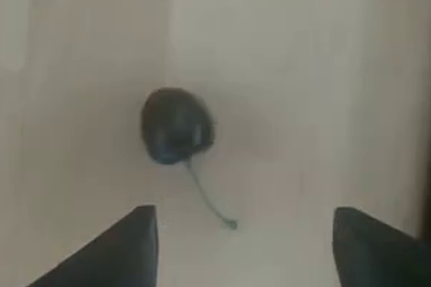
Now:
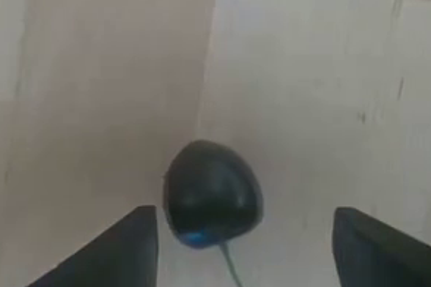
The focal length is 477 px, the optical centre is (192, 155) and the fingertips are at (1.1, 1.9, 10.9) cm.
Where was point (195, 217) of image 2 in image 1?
[165, 142]
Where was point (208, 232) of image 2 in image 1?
[176, 151]
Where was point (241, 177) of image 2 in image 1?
[198, 111]
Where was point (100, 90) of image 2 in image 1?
[89, 57]
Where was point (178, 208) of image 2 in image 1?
[151, 136]
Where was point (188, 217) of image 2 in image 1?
[160, 142]
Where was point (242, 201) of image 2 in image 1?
[200, 127]
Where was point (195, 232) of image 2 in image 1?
[166, 152]
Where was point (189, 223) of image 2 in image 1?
[161, 146]
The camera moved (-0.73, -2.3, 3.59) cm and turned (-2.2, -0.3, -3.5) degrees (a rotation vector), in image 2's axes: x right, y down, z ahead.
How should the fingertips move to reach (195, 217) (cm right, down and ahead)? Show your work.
In image 1: (165, 142)
Lens distortion: small
Corrected for the turn = (165, 142) rotated by (2.2, 0.3, 3.5) degrees = (169, 122)
Disparity in y = 122 - 217 = -95 px
Pixels from centre = 122 - 155 = -33 px
Depth = (focal length * move down - pixels from centre * move ahead) / disparity = (477 * (-2.3) - (-33) * 3.59) / (-95) = (-1097.1 - (-118.47)) / (-95) = -978.63 / (-95) = 10.3 cm
Right of the camera = (x - centre x) * depth / focal length = (195 - 192) * 10.3 / 477 = 0.1 cm
Down from the camera = (y - centre y) * depth / focal length = (217 - 155) * 10.3 / 477 = 1.3 cm
Offset = (right, down, depth) - fingertips = (0.1, 1.3, 10.3) - (1.1, 1.9, 10.9) = (-1.0, -0.6, -0.6) cm
Between the fingers? yes
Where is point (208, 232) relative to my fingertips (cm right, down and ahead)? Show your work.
In image 1: (176, 151)
Lens distortion: small
Corrected for the turn = (176, 151) rotated by (2.2, 0.3, 3.5) degrees = (179, 132)
Disparity in y = 132 - 232 = -100 px
Pixels from centre = 132 - 155 = -23 px
Depth = (focal length * move down - pixels from centre * move ahead) / disparity = (477 * (-2.3) - (-23) * 3.59) / (-100) = (-1097.1 - (-82.57)) / (-100) = -1014.53 / (-100) = 10.1 cm
Right of the camera = (x - centre x) * depth / focal length = (208 - 192) * 10.1 / 477 = 0.3 cm
Down from the camera = (y - centre y) * depth / focal length = (232 - 155) * 10.1 / 477 = 1.6 cm
Offset = (right, down, depth) - fingertips = (0.3, 1.6, 10.1) - (1.1, 1.9, 10.9) = (-0.8, -0.3, -0.8) cm
Between the fingers? yes
